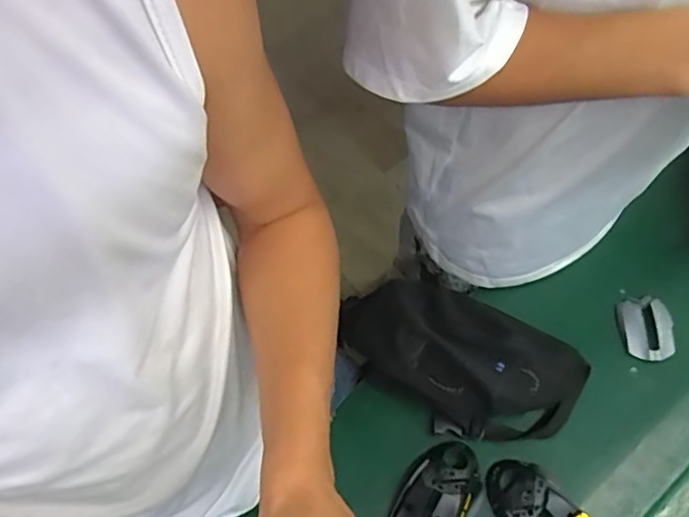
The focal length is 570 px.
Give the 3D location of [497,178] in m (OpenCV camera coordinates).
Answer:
(0.154, -0.081, 0.561)

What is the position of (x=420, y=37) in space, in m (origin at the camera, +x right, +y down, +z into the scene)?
(0.049, -0.141, 0.360)

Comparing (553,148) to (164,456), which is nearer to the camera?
(164,456)

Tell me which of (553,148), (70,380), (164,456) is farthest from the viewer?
(553,148)

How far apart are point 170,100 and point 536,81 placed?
27.4cm

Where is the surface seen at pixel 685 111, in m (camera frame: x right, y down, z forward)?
(0.291, -0.125, 0.467)

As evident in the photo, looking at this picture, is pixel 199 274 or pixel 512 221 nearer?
pixel 199 274

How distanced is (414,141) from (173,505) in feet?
1.455

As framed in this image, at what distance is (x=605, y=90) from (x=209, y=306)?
1.047 ft

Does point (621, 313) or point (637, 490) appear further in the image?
point (621, 313)

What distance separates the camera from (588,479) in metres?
0.601

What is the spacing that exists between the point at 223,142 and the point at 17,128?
0.372 feet

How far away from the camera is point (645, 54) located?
0.372 metres

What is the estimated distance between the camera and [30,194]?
228 millimetres

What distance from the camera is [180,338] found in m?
0.366

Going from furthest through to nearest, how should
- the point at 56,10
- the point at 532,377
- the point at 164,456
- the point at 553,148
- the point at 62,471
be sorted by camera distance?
the point at 532,377, the point at 553,148, the point at 164,456, the point at 62,471, the point at 56,10

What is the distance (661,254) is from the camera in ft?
2.336

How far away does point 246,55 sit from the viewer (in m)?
0.293

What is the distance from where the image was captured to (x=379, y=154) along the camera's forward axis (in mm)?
1734

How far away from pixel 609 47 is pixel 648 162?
19.5 cm

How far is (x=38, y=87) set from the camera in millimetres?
214

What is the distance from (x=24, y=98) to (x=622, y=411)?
64.3 centimetres

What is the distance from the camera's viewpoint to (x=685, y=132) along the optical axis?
51.4 cm
